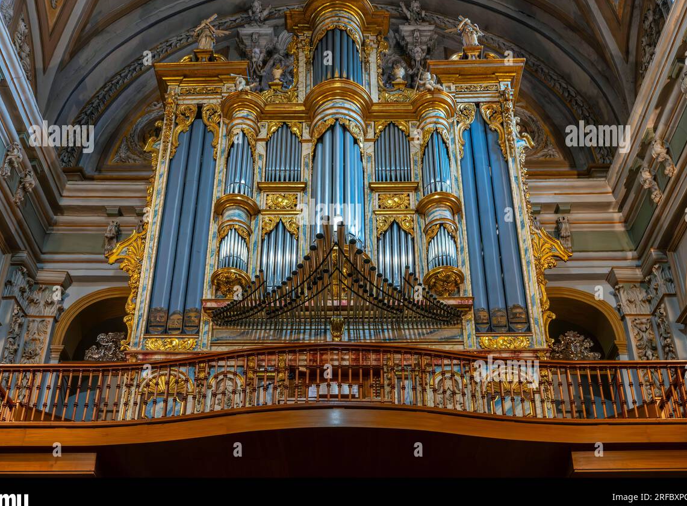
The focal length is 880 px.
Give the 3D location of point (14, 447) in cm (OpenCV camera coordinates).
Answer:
(-303, 180, 808)

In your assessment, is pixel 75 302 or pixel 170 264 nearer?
pixel 170 264

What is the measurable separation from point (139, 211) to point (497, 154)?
5.56m

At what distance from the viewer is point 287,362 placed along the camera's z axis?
8574 millimetres

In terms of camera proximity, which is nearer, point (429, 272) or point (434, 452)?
point (434, 452)

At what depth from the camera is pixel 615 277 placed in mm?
12775

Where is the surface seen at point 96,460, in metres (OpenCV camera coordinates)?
(-2.29, 1.92, 8.15)

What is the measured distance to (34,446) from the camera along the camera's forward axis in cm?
808

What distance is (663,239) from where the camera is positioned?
12.0m

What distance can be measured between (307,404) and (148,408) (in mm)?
2159

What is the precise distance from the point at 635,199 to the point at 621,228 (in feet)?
2.03

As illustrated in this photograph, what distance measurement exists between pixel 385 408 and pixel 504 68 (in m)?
6.49

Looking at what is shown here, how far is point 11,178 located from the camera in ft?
39.2

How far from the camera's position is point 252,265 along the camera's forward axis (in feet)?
34.7

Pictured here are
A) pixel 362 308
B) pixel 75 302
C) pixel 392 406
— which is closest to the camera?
pixel 392 406

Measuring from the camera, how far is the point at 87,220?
44.9 ft

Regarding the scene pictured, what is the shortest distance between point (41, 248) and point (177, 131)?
308cm

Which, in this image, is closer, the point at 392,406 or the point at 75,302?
the point at 392,406

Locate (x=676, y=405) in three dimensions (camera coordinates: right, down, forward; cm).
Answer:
(313, 143, 834)

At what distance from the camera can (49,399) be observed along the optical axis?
10960 mm

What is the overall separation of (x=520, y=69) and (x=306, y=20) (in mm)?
3360

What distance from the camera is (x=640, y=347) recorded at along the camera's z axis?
12.1 m

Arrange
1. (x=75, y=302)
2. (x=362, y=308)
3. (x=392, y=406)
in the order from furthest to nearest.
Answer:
(x=75, y=302), (x=362, y=308), (x=392, y=406)
